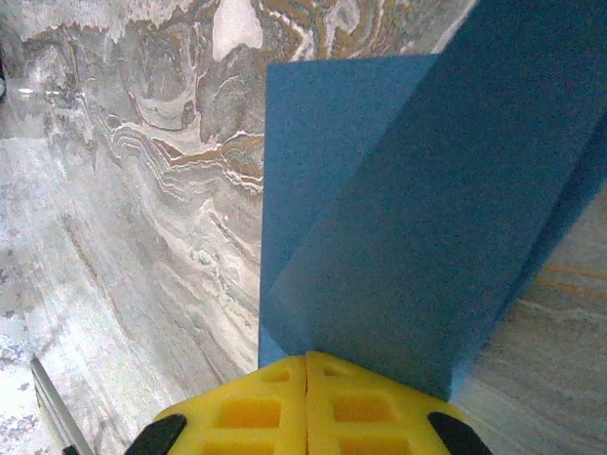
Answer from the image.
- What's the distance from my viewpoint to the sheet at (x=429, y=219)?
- Roughly 66 mm.
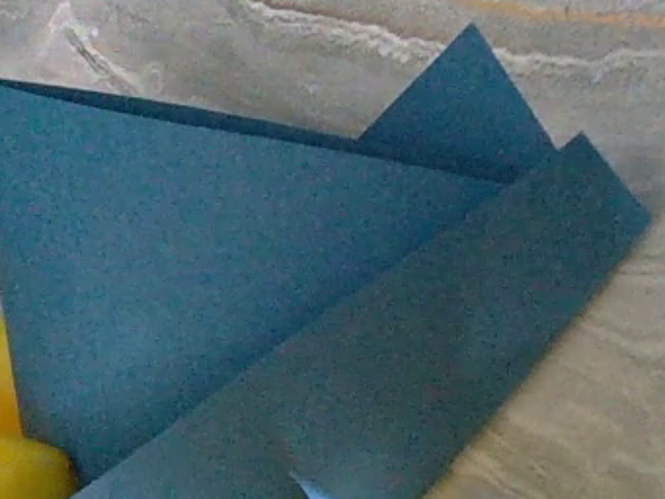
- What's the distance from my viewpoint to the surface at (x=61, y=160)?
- Roughly 97 mm.
